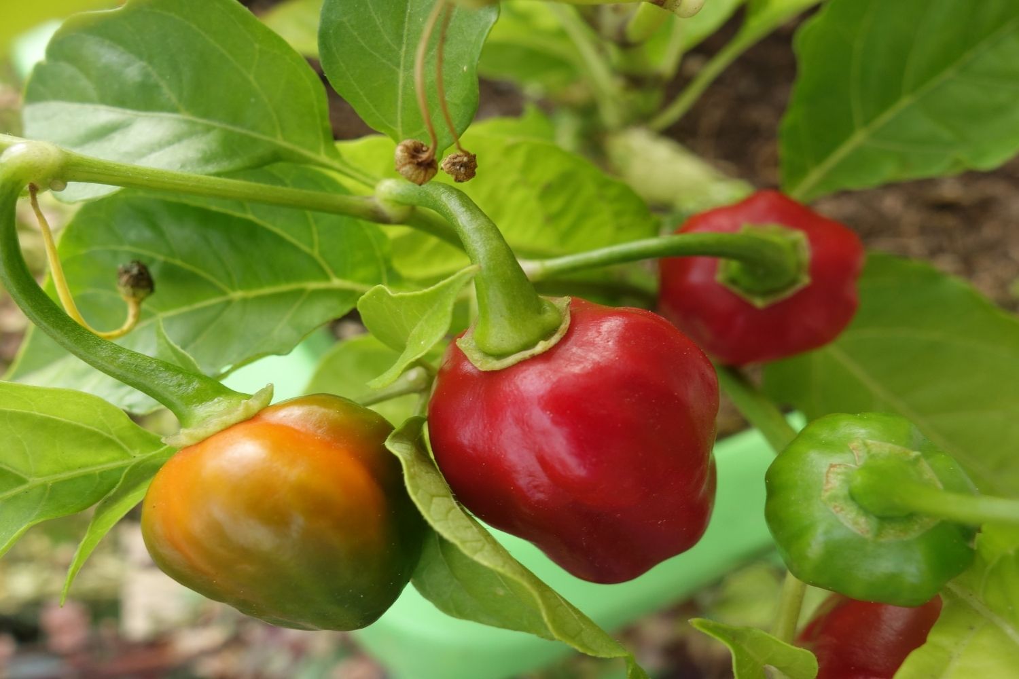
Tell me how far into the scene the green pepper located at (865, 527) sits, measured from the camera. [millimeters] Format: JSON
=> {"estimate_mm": 187}
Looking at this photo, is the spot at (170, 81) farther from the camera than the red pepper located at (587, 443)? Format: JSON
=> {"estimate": true}
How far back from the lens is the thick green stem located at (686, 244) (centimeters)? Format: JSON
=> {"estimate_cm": 21.6}
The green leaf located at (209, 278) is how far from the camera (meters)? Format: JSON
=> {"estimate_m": 0.238}
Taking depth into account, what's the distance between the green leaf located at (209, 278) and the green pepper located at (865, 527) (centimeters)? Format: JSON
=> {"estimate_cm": 12.2}
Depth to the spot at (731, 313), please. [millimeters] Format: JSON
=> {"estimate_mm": 258}
